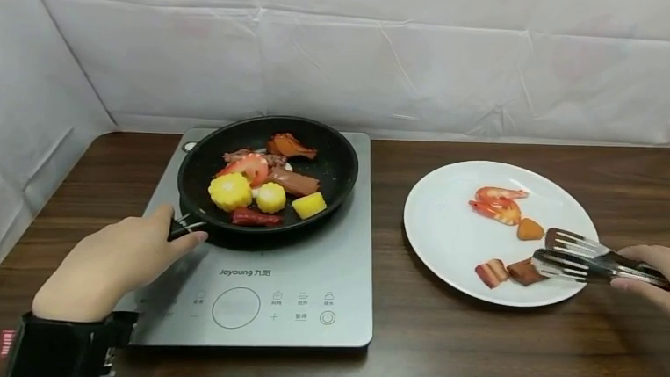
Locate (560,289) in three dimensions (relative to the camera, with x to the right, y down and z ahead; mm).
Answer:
(262, 130, 460)

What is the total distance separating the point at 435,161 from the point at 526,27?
26.0 centimetres

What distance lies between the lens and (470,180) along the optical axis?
0.564 m

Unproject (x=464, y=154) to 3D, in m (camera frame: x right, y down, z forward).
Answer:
(0.224, -0.066, 0.687)

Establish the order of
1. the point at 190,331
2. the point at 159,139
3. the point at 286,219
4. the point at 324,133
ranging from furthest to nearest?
the point at 159,139 → the point at 324,133 → the point at 286,219 → the point at 190,331

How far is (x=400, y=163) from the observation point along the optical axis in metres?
0.663

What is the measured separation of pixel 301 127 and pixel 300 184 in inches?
3.68

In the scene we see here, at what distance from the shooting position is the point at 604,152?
2.233 ft

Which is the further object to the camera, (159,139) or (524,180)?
(159,139)

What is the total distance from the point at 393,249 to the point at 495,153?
293 mm

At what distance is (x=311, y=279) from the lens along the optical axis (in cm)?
44.3

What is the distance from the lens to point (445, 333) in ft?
1.466

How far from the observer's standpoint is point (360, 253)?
18.23 inches

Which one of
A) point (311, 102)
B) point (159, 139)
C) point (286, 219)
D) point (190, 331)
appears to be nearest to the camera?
point (190, 331)

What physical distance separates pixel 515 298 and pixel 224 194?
1.181 ft

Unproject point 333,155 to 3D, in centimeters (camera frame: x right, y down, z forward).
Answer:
(-0.2, -4.9, 53.6)

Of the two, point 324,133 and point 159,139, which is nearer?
point 324,133

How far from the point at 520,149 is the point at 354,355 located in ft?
1.637

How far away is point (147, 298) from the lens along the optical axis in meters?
0.434

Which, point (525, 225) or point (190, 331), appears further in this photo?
point (525, 225)

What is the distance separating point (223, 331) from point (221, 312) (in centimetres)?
2.0

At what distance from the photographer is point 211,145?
53.0 cm

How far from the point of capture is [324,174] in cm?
54.1
